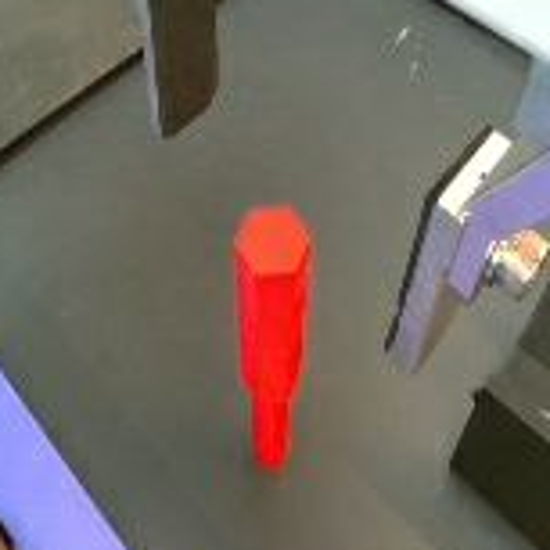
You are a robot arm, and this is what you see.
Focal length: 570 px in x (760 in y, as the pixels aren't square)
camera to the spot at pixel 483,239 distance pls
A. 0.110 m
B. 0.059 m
A

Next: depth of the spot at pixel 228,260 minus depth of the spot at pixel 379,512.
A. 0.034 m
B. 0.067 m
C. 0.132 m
B

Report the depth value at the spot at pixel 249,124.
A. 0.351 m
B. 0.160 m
A

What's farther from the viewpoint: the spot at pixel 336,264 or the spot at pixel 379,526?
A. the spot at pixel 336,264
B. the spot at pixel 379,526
A

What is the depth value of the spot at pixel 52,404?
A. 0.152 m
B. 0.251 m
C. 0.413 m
B

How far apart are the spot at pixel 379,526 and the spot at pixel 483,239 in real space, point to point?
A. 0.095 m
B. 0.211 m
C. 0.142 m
C

